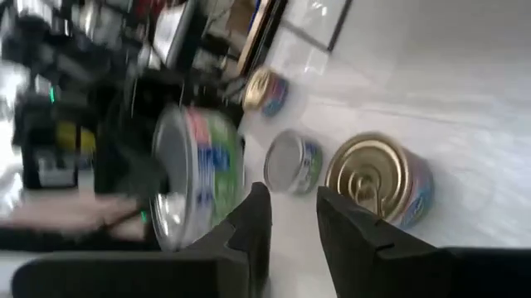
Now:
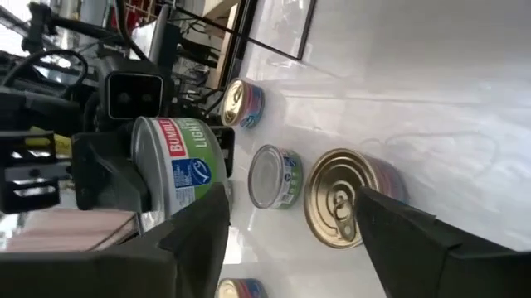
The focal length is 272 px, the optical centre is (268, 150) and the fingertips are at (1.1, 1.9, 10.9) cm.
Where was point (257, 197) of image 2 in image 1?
[273, 180]
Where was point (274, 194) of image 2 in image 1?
[291, 177]
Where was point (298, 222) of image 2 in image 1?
[312, 208]
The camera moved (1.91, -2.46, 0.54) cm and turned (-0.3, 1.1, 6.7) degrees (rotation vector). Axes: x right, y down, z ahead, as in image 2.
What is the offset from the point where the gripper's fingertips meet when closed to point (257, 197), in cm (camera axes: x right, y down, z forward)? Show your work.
Same point in image 1: (273, 180)
Lens distortion: small
With the camera's turn undone = (273, 180) rotated by (0.3, -1.1, -6.7) degrees = (271, 178)
Shift in y = 178 - 197 = -19 px
Pixels from centre = 178 - 150 = 28 px
Depth = (focal length * move down - pixels from centre * move ahead) / shift = (272 * (-2.46) - 28 * 0.54) / (-19) = (-669.12 - 15.12) / (-19) = -684.24 / (-19) = 36.0 cm
Right of the camera = (x - centre x) * depth / focal length = (257 - 268) * 36.0 / 272 = -1.5 cm
Down from the camera = (y - centre y) * depth / focal length = (197 - 150) * 36.0 / 272 = 6.2 cm
From the fingertips = (right, down, depth) - fingertips = (-1.5, 6.2, 36.0) - (1.1, 1.9, 10.9) = (-2.6, 4.3, 25.1) cm
Is that point where the fingertips would close? no
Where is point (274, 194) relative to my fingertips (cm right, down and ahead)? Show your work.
Same point in image 1: (291, 177)
Lens distortion: small
With the camera's turn undone = (291, 177) rotated by (0.3, -1.1, -6.7) degrees = (289, 173)
Shift in y = 173 - 194 = -21 px
Pixels from centre = 173 - 150 = 23 px
Depth = (focal length * move down - pixels from centre * move ahead) / shift = (272 * (-2.46) - 23 * 0.54) / (-21) = (-669.12 - 12.42) / (-21) = -681.54 / (-21) = 32.5 cm
Right of the camera = (x - centre x) * depth / focal length = (274 - 268) * 32.5 / 272 = 0.7 cm
Down from the camera = (y - centre y) * depth / focal length = (194 - 150) * 32.5 / 272 = 5.3 cm
From the fingertips = (right, down, depth) - fingertips = (0.7, 5.3, 32.5) - (1.1, 1.9, 10.9) = (-0.4, 3.4, 21.6) cm
Is that point where the fingertips would close? no
